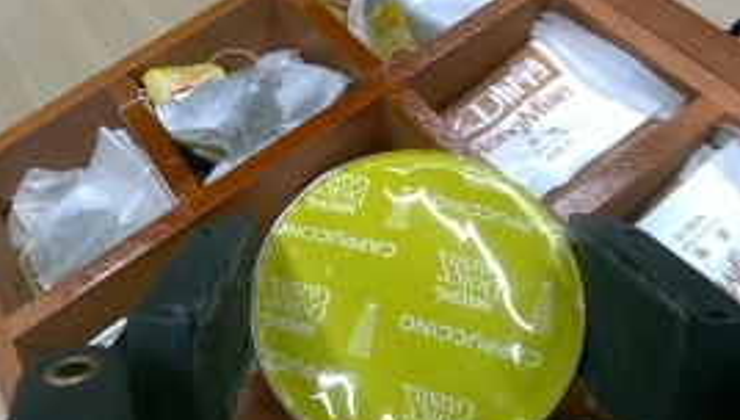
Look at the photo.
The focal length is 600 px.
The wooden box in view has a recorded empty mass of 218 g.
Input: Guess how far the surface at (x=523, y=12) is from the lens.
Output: 184 mm
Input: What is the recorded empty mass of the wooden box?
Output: The recorded empty mass of the wooden box is 218 g.
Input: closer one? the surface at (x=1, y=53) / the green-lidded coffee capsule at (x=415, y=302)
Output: The green-lidded coffee capsule at (x=415, y=302)
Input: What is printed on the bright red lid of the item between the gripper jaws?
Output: The lid is not red but yellow-green, and it is printed with white lettering that includes the word "CAPPUCCINO".
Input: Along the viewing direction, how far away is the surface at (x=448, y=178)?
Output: 86 mm
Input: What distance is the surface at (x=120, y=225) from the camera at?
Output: 178 mm
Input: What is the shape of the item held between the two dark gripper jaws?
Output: The item held between the jaws is round.
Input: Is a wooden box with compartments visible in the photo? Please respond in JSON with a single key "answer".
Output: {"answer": "yes"}
